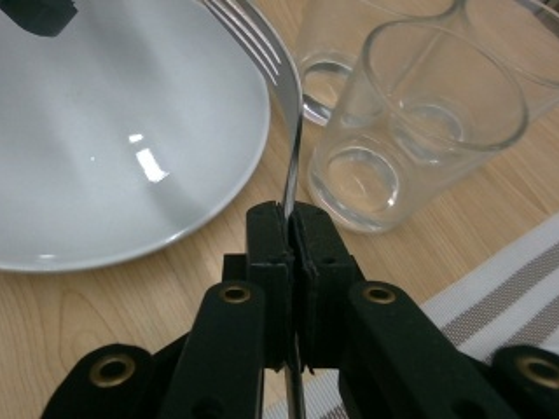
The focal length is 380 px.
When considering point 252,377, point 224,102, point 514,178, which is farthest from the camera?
point 514,178

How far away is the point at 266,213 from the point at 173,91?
153 millimetres

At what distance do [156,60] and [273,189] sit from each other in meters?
0.108

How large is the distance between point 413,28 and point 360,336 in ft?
0.527

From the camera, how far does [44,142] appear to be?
0.597 feet

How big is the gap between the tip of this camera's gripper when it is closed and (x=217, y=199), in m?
0.068

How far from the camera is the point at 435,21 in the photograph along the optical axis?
183 millimetres

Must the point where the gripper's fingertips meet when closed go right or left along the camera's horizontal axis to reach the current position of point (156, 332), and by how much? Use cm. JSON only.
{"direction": "left", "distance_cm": 5.4}

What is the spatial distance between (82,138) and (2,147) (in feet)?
0.122

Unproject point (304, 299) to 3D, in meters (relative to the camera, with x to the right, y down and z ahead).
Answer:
(0.005, 0.018, 0.076)

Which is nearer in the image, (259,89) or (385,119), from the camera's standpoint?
(385,119)

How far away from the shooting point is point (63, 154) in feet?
0.596

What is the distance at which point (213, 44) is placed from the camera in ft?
0.759

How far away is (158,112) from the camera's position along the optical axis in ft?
0.681

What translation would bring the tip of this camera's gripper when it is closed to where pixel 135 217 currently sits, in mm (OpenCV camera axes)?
(-66, -3, 55)

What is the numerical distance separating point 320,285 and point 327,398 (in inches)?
4.68

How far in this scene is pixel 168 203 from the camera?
0.575 feet

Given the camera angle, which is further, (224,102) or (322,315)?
(224,102)

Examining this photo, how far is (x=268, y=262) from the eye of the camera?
74mm

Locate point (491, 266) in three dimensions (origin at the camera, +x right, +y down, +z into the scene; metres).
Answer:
(0.122, 0.033, 0.228)

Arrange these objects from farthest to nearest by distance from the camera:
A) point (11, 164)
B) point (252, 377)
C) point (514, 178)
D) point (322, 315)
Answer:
1. point (514, 178)
2. point (11, 164)
3. point (322, 315)
4. point (252, 377)

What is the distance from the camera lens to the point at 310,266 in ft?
0.247

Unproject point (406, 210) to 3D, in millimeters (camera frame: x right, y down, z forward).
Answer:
(67, 0, 208)

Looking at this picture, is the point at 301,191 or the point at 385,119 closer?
the point at 385,119

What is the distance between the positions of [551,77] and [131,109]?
22.8 cm

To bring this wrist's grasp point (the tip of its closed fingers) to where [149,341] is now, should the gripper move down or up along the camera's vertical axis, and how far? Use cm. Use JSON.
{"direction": "down", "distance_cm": 5.0}

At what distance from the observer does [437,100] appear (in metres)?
0.207
